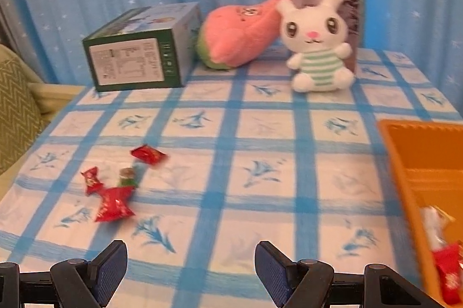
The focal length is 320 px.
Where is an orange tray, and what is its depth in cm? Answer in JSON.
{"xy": [459, 168], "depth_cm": 34.1}
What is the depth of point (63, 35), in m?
1.184
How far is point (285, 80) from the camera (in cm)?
58.8
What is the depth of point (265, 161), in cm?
42.8
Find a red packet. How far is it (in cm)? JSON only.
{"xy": [447, 259], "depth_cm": 22.5}
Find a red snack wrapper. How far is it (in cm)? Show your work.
Position in the image: (146, 153)
Opposite edges: (136, 148), (160, 161)
Span in the image = √((160 - 136)² + (161 - 148)²) = 27 px
Actual span ≈ 4.2 cm
Depth = focal length · actual span / span in the image = 320 · 4.2 / 27 = 49.8 cm
